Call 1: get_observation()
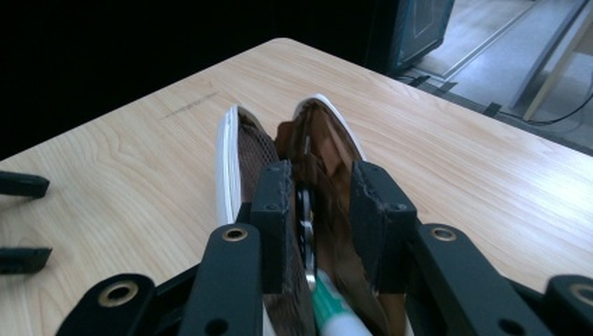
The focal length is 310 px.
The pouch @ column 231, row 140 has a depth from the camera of 21 cm.
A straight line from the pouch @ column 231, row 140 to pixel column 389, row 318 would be 14 cm long.
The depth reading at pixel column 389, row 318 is 16 cm.
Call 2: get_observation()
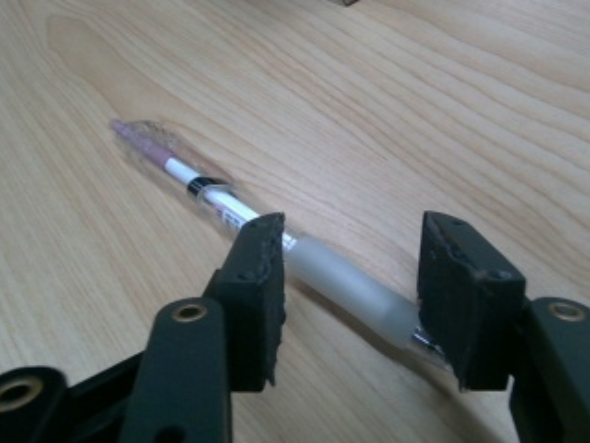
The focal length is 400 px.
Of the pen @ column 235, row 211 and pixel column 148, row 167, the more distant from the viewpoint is pixel column 148, row 167.
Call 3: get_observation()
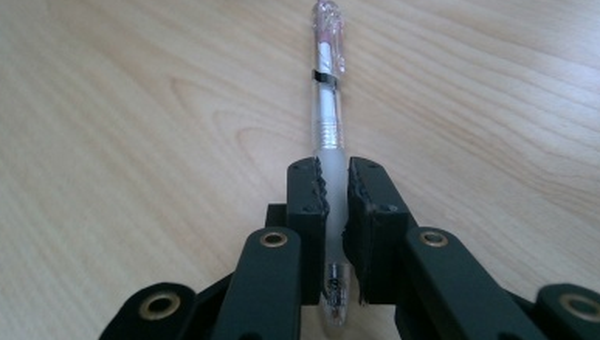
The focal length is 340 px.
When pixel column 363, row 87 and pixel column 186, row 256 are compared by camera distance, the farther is pixel column 363, row 87.
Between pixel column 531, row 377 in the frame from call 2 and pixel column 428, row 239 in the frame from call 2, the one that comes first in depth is pixel column 531, row 377 in the frame from call 2.
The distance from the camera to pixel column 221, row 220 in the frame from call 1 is 17 cm.
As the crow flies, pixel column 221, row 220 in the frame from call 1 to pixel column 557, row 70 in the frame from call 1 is 159 cm.
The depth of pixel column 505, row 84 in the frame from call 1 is 159 cm.
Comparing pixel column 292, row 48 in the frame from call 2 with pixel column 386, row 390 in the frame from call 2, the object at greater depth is pixel column 292, row 48 in the frame from call 2.
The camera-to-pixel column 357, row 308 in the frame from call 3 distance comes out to 8 cm.
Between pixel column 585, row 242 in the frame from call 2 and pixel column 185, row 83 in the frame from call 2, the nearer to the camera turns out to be pixel column 585, row 242 in the frame from call 2.
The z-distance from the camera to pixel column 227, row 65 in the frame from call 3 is 16 cm.
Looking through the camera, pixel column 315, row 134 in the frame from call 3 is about 11 cm away.
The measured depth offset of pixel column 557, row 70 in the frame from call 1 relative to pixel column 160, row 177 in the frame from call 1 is 90 cm.
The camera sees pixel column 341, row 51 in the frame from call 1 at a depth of 137 cm.
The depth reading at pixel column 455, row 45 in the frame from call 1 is 192 cm.
